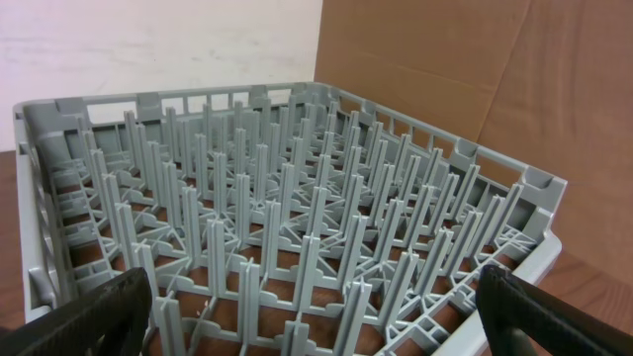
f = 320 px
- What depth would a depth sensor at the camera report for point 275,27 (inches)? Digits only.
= 25.3
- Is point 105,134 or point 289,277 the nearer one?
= point 289,277
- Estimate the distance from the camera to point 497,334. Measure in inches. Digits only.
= 3.3
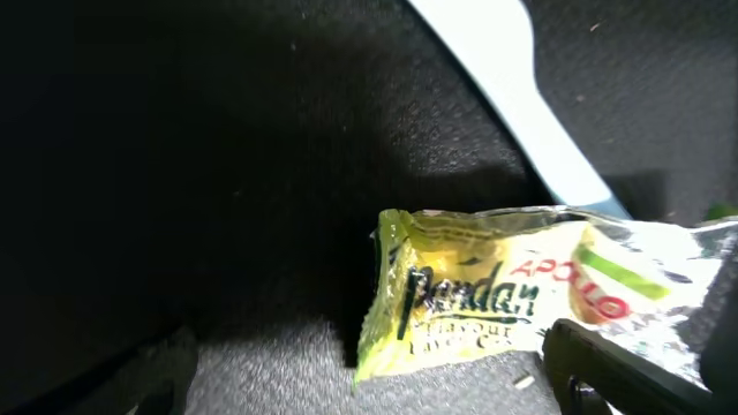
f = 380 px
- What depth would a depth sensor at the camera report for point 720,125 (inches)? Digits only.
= 5.3
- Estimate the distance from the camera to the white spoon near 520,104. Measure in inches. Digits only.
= 4.3
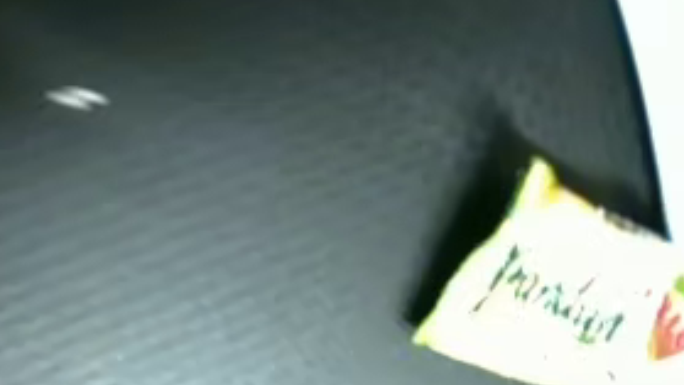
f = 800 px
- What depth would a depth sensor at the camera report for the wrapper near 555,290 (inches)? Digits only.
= 8.3
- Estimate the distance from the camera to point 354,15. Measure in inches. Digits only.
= 7.7
